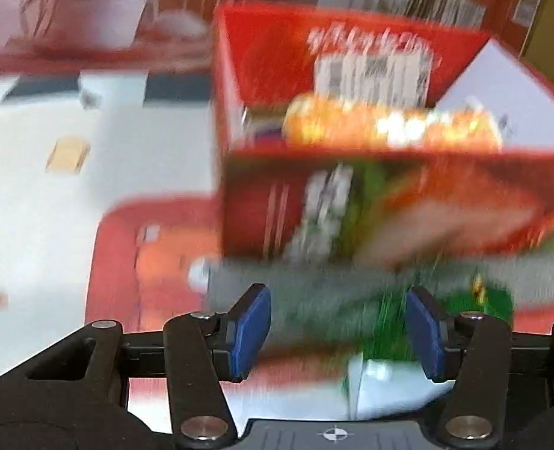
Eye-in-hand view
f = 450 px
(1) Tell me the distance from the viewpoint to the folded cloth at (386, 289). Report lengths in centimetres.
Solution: 30.1 cm
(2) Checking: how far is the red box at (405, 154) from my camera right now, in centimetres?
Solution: 25.1 cm
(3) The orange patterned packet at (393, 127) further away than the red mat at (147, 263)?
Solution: yes
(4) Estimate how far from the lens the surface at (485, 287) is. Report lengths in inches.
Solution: 11.1 in
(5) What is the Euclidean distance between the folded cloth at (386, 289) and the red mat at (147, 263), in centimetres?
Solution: 17.8 cm
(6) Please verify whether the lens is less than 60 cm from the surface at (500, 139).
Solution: yes
